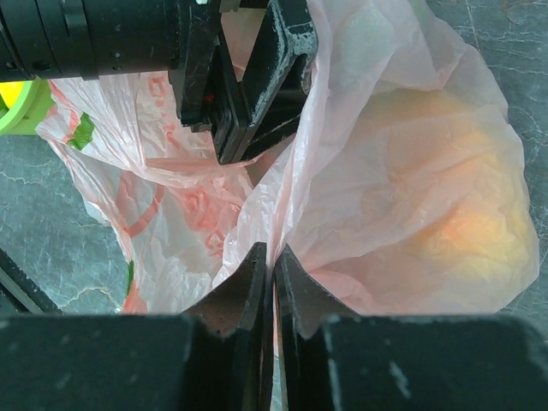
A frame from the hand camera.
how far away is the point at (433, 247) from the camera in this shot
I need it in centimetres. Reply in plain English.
Depth: 21.3 cm.
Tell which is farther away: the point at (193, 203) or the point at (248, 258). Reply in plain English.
Farther: the point at (193, 203)
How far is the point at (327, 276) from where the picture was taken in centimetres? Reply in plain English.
The depth is 21.5 cm.
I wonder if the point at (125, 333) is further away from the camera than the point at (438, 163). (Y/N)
N
